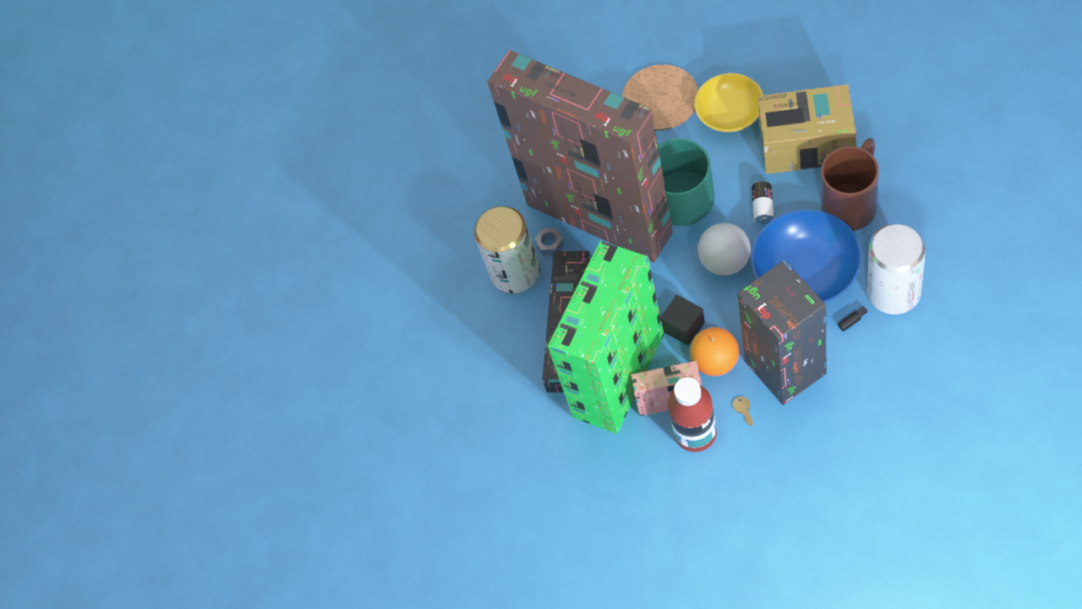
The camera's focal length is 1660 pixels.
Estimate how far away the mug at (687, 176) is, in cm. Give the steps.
Actual span ~ 10.9 cm
Opposite edges: (681, 138), (695, 222)
Apparent span = sqrt((695 - 681)**2 + (222 - 138)**2) = 85 px
Depth = focal length * actual span / apparent span = 1660 * 10.9 / 85 = 212.9 cm
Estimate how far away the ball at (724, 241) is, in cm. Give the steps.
Actual span ~ 6.5 cm
Opposite edges: (724, 223), (724, 275)
Apparent span = 275 - 223 = 52 px
Depth = focal length * actual span / apparent span = 1660 * 6.5 / 52 = 207.5 cm
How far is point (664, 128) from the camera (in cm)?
224.1
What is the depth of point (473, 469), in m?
2.064
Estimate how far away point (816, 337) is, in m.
1.937
